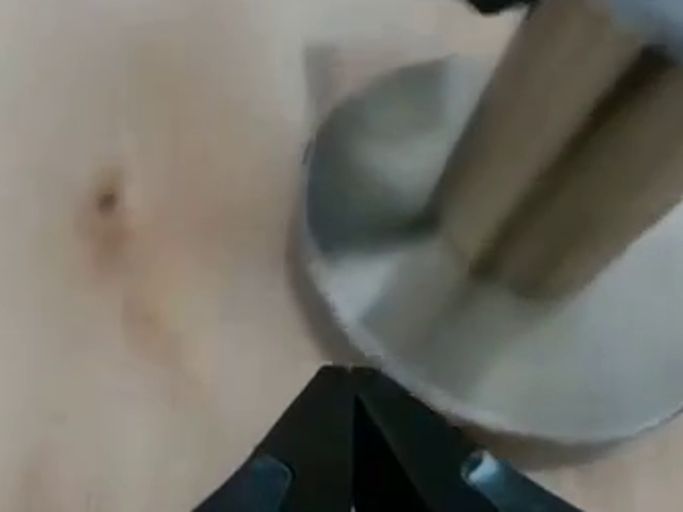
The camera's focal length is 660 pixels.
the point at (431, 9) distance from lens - 0.198 m
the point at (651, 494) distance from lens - 0.133 m
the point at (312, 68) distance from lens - 0.177 m
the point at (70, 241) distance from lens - 0.138 m
